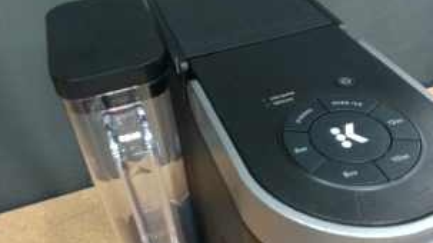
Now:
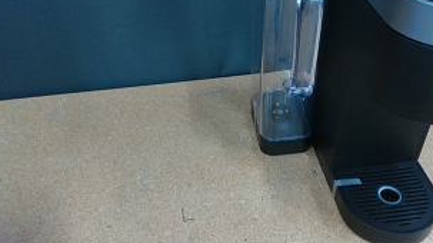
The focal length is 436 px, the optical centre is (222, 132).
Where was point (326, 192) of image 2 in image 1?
out of view
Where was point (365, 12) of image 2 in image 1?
[217, 175]
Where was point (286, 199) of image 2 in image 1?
out of view
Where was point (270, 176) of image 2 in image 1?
out of view
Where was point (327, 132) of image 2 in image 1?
out of view
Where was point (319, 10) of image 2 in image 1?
[156, 167]
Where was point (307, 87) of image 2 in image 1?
out of view
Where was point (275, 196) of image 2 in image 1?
out of view
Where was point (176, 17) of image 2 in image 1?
[9, 129]
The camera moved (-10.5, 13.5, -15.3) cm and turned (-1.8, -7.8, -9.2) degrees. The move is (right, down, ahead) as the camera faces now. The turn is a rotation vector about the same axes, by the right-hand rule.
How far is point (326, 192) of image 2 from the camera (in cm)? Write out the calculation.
In image 1: out of view, so can't triangulate
Depth by eye ≈ 58.9 cm
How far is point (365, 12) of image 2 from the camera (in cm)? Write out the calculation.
In image 1: (217, 175)
Lens distortion: small
Without the rotation = (217, 175) rotated by (1.8, 7.8, 9.2) degrees = (271, 165)
Shift in y = 165 − 12 = 153 px
Pixels from centre = 165 − 132 = 33 px
Depth = (focal length × move down − pixels from centre × move ahead) ÷ shift = (436 × 13.5 − 33 × (-15.3)) ÷ 153 = (5886 − (-504.9)) ÷ 153 = 6390.9 ÷ 153 = 41.8 cm
